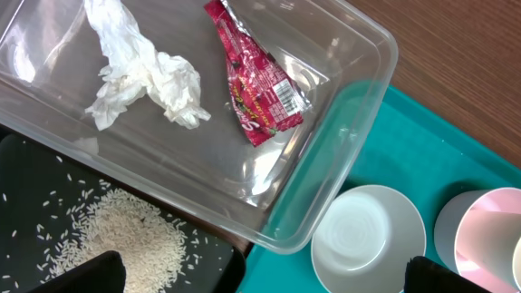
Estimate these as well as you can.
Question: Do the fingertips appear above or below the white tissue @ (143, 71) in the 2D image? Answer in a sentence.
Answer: The fingertips appear below the white tissue @ (143, 71) in the 2D image.

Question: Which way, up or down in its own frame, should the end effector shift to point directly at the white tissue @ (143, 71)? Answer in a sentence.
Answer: Go up.

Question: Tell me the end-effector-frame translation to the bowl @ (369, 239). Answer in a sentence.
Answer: You'd move 11.7 centimetres to the right, 15.0 centimetres down and 19.0 centimetres forward.

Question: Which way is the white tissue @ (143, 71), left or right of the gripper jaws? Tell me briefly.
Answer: Confirmed: left.

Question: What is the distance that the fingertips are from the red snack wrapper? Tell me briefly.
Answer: Roughly 21.1 centimetres.

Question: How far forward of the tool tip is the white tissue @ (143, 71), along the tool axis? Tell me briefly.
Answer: Something like 17.7 centimetres.

